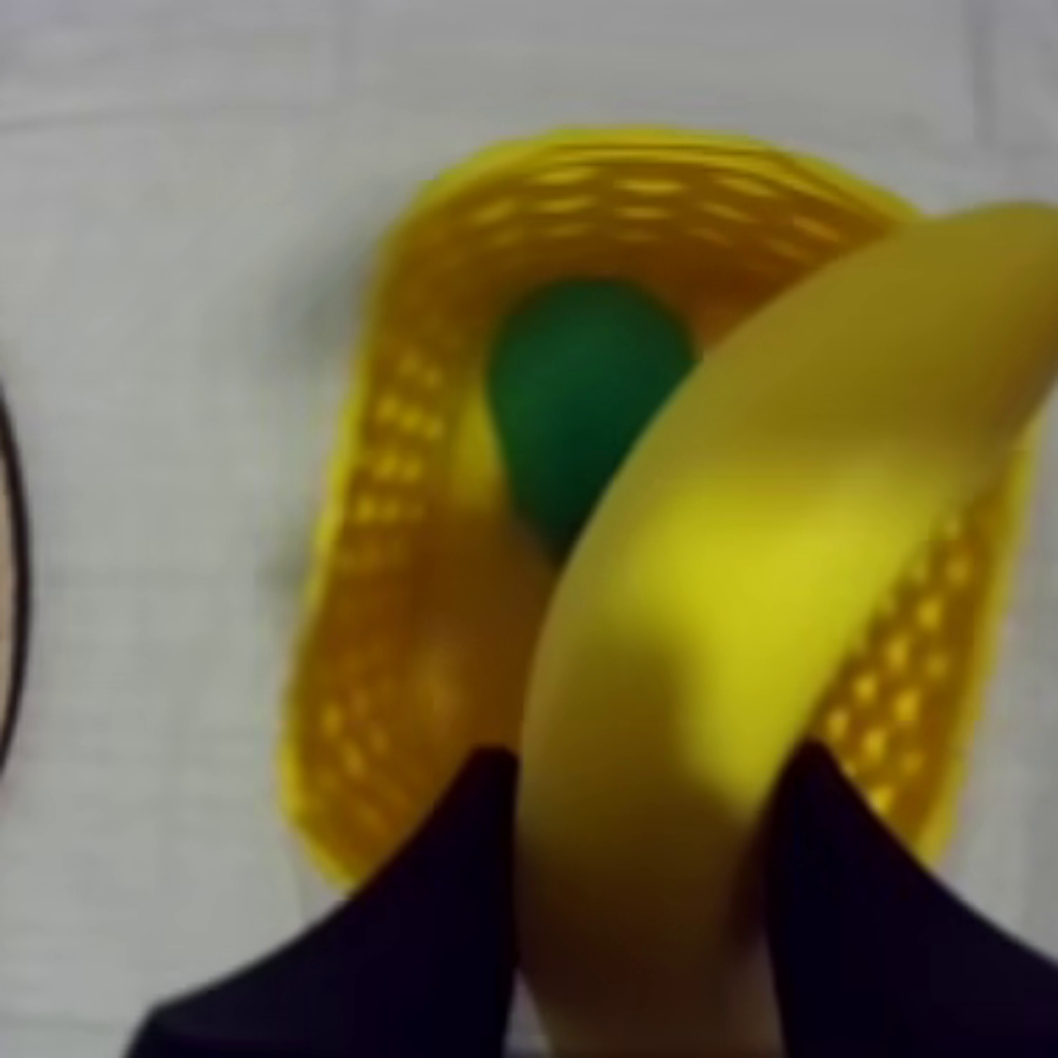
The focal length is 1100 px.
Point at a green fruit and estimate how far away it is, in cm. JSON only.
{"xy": [569, 398], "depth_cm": 30.9}
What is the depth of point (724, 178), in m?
0.269
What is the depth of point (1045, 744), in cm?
39.6
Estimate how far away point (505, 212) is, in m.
0.276
